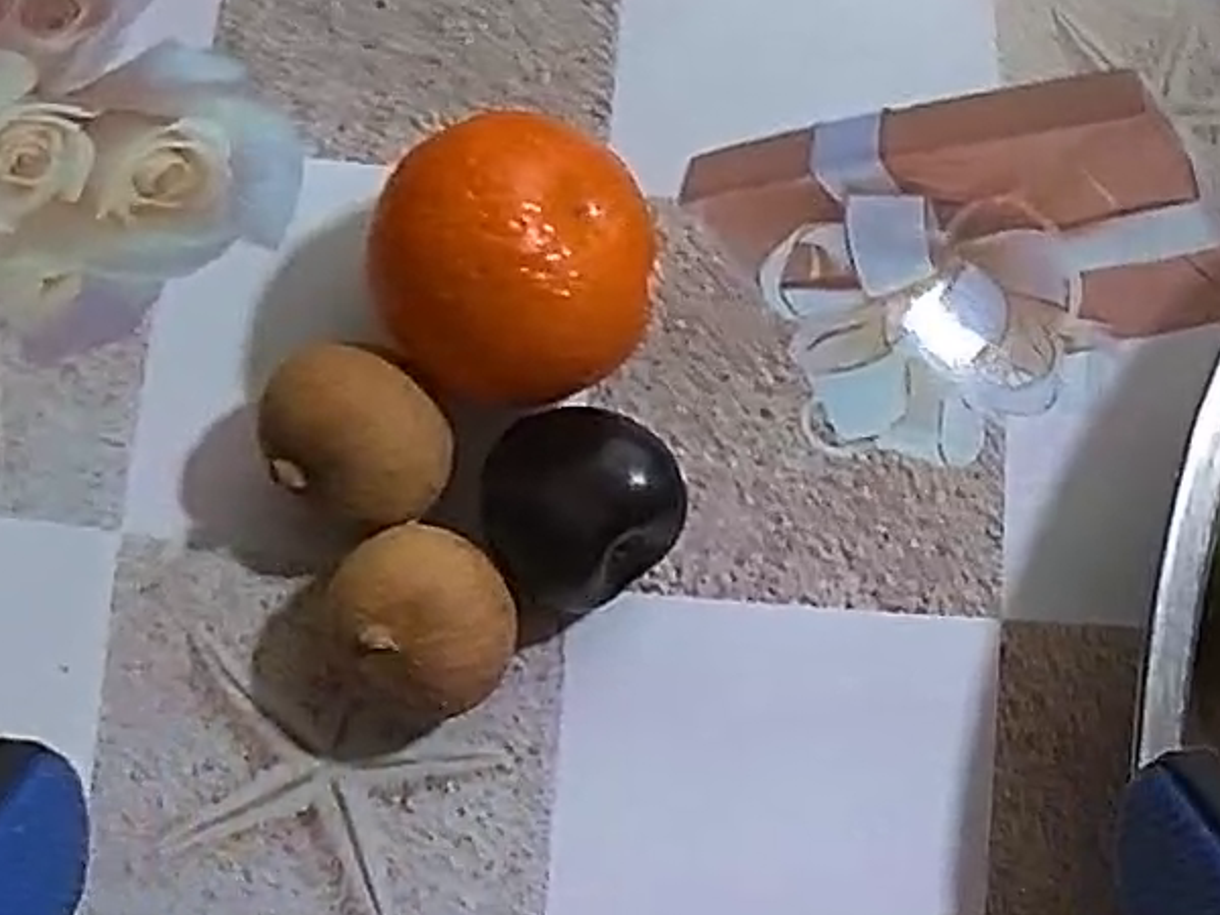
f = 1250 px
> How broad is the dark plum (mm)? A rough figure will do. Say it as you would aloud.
Twenty-eight millimetres
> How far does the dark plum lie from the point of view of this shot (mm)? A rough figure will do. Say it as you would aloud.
One hundred sixty-two millimetres
